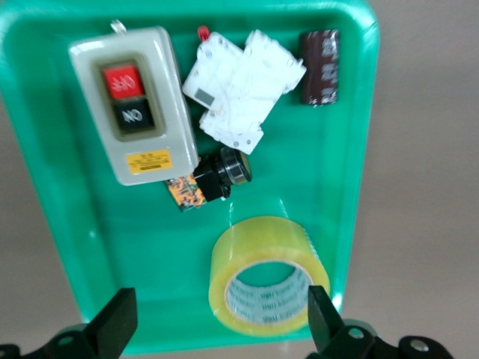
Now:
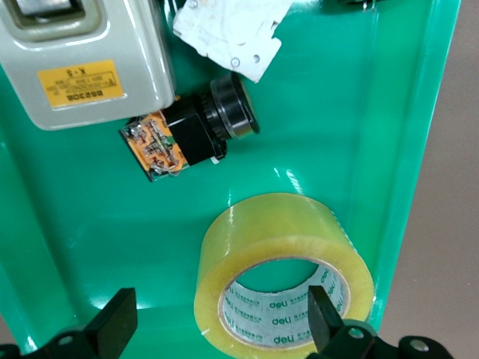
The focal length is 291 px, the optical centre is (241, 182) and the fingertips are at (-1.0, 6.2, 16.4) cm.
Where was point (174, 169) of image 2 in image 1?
[197, 204]
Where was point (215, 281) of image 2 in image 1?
[223, 278]
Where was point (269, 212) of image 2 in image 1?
[258, 230]
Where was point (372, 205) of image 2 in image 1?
[330, 225]
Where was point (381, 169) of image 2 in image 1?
[334, 201]
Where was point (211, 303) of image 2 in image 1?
[220, 292]
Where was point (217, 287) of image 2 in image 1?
[224, 282]
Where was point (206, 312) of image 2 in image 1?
[216, 297]
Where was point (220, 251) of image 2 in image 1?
[226, 257]
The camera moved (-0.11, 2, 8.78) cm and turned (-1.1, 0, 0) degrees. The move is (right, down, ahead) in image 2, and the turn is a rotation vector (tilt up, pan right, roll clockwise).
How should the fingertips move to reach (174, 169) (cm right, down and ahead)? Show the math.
In image 1: (197, 204)
Lens distortion: small
Corrected for the turn = (197, 204) rotated by (1.1, 0, 0) degrees = (197, 198)
Disparity in y = 198 - 169 = 29 px
Pixels from centre = 198 - 182 = 16 px
Depth = (focal length * move down - pixels from centre * move ahead) / disparity = (291 * 2 - 16 * 8.78) / 29 = (582 - 140.48) / 29 = 441.52 / 29 = 15.2 cm
Right of the camera = (x - centre x) * depth / focal length = (174 - 241) * 15.2 / 291 = -3.5 cm
Down from the camera = (y - centre y) * depth / focal length = (169 - 182) * 15.2 / 291 = -0.7 cm
From the fingertips = (right, down, depth) - fingertips = (-3.5, -0.7, 15.2) - (-1.0, 6.2, 16.4) = (-2.5, -6.9, -1.2) cm
Between the fingers? no
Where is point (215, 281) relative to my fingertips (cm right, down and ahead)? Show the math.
In image 1: (223, 278)
Lens distortion: small
Corrected for the turn = (223, 278) rotated by (1.1, 0, 0) degrees = (223, 272)
Disparity in y = 272 - 281 = -9 px, too small to triangulate
Depth by eye ≈ 16.7 cm
Right of the camera = (x - centre x) * depth / focal length = (215 - 241) * 16.7 / 291 = -1.5 cm
Down from the camera = (y - centre y) * depth / focal length = (281 - 182) * 16.7 / 291 = 5.7 cm
From the fingertips = (right, down, depth) - fingertips = (-1.5, 5.7, 16.7) - (-1.0, 6.2, 16.4) = (-0.5, -0.5, 0.3) cm
Between the fingers? yes
